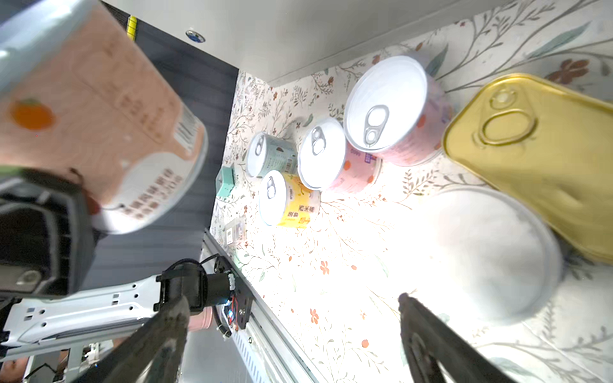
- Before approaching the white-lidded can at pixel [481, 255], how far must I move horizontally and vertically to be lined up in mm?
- 92 mm right / 12 mm up
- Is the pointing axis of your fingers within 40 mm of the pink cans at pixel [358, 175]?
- No
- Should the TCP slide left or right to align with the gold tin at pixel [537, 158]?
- Right
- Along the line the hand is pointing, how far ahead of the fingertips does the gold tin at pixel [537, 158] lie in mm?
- 44 mm
